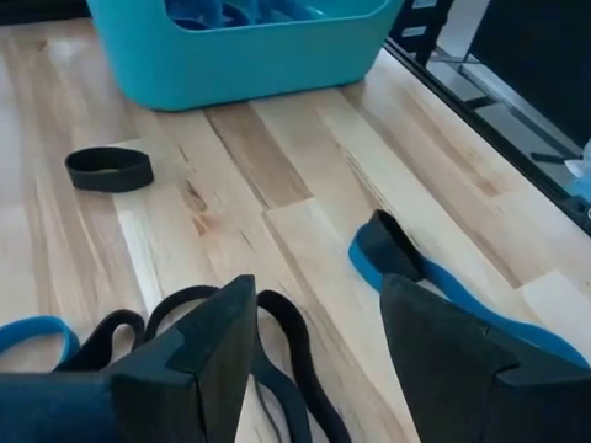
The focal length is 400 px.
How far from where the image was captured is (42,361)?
0.198 meters

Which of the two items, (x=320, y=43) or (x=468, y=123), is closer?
(x=320, y=43)

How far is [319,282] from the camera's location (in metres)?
0.250

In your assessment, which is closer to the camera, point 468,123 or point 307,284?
point 307,284

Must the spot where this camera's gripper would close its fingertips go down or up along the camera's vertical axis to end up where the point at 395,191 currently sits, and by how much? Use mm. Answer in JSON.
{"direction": "up", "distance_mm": 43}

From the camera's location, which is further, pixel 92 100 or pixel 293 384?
pixel 92 100

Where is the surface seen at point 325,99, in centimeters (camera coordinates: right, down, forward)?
(2.8, -11.4, 37.3)

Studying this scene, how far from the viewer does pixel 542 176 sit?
1.126ft

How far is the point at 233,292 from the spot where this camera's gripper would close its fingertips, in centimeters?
2.9

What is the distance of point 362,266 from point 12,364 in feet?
0.649

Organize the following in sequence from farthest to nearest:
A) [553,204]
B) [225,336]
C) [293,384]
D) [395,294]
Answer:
[553,204] → [293,384] → [395,294] → [225,336]

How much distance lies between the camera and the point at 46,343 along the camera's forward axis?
203mm

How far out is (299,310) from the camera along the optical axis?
23.6 cm

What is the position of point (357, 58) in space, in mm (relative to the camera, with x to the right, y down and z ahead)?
(56, -147, 361)

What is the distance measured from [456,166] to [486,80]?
213.7 centimetres

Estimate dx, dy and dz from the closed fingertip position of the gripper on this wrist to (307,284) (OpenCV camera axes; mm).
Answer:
(-1, 19, 138)

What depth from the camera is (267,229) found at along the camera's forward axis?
270 millimetres

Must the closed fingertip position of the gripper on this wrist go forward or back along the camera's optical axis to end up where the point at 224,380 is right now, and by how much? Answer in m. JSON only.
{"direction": "back", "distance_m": 0.038}

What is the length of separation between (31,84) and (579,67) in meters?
2.111

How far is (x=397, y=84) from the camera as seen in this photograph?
1.329ft

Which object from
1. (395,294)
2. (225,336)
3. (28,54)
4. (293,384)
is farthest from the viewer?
(28,54)

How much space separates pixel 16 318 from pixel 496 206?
0.332m

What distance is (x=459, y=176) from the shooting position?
331 millimetres

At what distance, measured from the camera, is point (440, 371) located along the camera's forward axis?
7.5 centimetres

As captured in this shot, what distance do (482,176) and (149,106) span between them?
0.281 m

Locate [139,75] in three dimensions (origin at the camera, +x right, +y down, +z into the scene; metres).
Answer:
(-0.117, -0.110, 0.297)

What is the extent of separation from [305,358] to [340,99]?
254 millimetres
